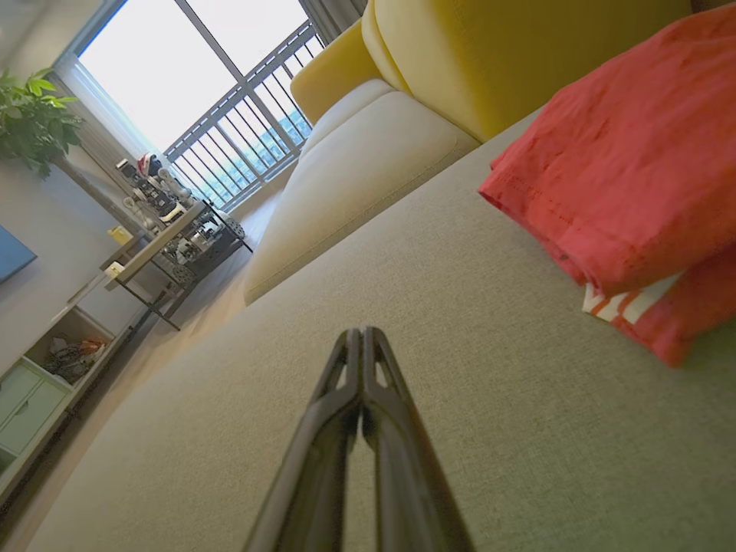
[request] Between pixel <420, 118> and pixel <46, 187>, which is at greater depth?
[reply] pixel <46, 187>
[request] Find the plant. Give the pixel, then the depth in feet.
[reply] <23, 123>, 9.0ft
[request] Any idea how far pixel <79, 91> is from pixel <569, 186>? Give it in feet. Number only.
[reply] 15.4
